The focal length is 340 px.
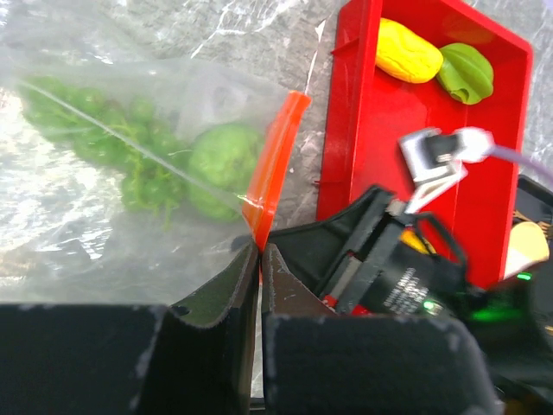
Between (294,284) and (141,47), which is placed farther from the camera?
(141,47)

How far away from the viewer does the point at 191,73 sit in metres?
0.312

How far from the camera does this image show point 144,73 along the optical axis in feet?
0.963

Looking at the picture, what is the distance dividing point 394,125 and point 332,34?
5.46 inches

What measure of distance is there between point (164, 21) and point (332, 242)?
0.243 metres

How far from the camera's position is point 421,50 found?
0.383 metres

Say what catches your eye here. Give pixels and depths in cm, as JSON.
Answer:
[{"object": "zip-top bag", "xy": [104, 216], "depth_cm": 28.7}]

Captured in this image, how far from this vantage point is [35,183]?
0.861 feet

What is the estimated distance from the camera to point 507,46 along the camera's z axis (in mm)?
430

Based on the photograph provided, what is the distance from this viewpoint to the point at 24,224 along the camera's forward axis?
261mm

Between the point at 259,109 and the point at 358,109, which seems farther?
the point at 259,109

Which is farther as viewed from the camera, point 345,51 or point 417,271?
point 345,51

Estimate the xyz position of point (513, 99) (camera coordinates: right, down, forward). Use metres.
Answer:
(0.323, -0.149, 0.452)

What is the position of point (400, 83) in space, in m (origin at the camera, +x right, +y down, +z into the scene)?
(0.162, -0.164, 0.436)

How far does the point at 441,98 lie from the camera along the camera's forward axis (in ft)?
1.555

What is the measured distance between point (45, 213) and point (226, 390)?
0.882 ft

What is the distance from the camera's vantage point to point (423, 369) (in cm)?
3.0

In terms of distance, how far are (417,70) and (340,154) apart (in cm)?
15.3
